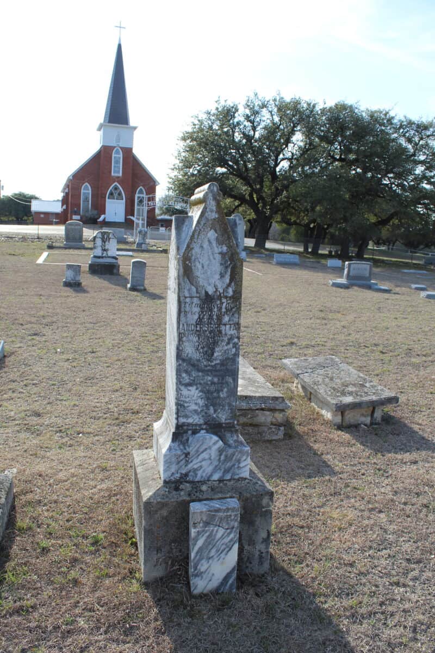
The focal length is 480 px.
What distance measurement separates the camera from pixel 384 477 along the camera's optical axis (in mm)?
4105

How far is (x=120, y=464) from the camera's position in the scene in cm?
407

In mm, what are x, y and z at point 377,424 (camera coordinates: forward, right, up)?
(5188, 1721, -1058)

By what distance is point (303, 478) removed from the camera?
4.04 m

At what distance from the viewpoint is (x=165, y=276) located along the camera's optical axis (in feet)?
54.1

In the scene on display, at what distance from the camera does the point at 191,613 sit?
2.58 meters

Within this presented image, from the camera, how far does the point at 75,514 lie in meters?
3.39

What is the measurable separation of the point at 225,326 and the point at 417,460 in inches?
108

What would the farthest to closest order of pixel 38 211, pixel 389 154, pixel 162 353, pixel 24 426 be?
pixel 38 211
pixel 389 154
pixel 162 353
pixel 24 426

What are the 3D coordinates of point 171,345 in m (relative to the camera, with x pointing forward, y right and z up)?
(2.90, -0.28, -0.11)

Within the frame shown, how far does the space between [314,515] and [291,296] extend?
417 inches

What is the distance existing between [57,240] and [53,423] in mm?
25365

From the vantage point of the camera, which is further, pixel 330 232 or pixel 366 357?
pixel 330 232

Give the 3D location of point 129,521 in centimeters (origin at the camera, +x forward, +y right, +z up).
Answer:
(332, -61, -135)

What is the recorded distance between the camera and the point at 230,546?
2.76 meters

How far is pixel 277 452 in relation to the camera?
4.50 metres

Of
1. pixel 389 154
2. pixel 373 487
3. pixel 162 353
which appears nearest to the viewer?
pixel 373 487

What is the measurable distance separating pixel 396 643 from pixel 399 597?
341mm

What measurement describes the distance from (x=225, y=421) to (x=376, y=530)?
1.46m

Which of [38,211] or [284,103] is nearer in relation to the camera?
[284,103]

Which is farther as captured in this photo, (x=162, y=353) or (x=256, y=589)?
(x=162, y=353)

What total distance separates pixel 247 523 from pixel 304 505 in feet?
3.02

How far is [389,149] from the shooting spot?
28406 millimetres
